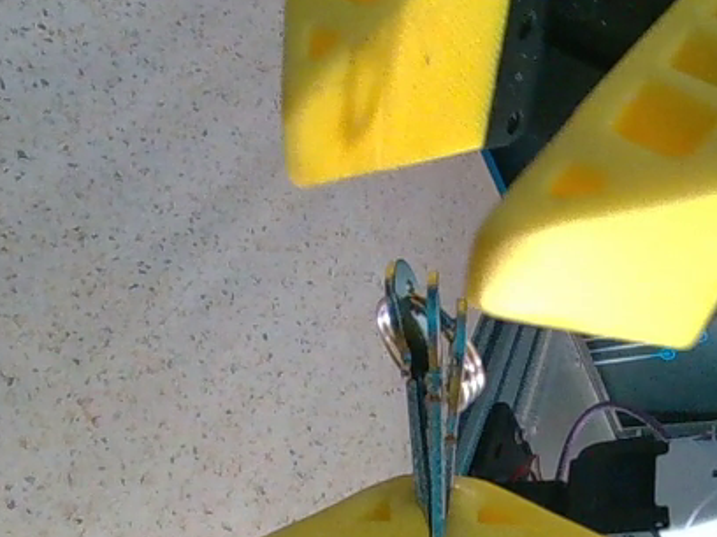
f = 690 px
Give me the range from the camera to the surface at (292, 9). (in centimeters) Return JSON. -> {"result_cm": 10.6}
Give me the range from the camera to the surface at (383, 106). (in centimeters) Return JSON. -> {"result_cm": 11.3}
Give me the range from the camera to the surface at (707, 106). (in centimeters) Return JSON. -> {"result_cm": 8.1}
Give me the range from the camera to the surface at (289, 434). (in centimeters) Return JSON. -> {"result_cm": 36.6}
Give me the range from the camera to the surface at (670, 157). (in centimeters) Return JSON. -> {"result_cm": 8.0}
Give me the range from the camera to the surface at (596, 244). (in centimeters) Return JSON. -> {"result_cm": 8.0}
